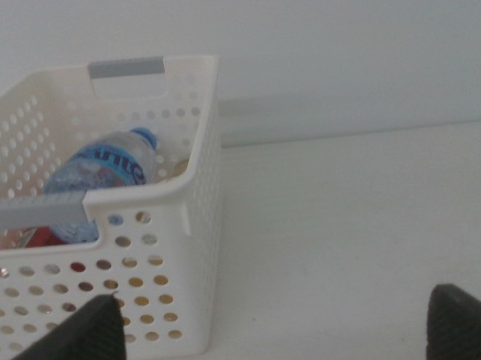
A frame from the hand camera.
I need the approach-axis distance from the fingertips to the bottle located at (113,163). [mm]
about 257 mm
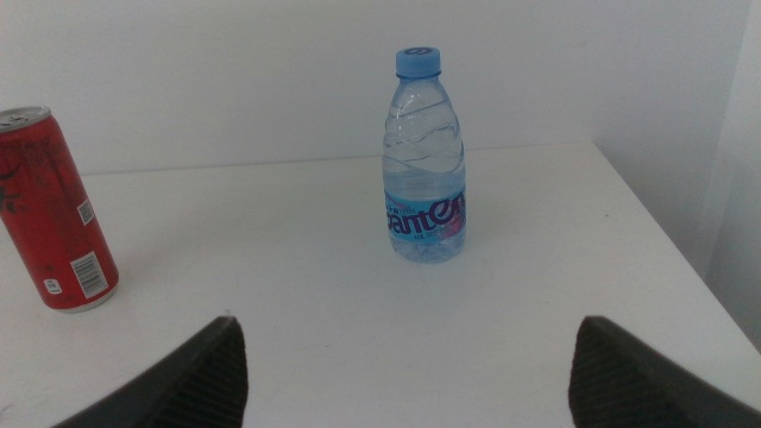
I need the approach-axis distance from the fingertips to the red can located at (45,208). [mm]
about 254 mm
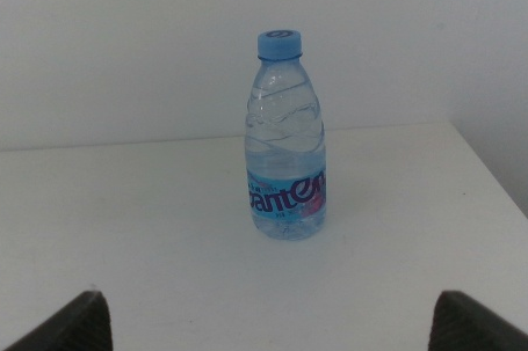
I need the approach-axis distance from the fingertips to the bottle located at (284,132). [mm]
about 282 mm
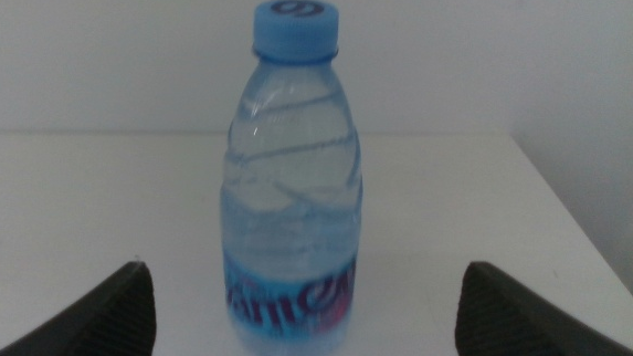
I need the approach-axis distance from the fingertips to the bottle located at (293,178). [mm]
about 80 mm
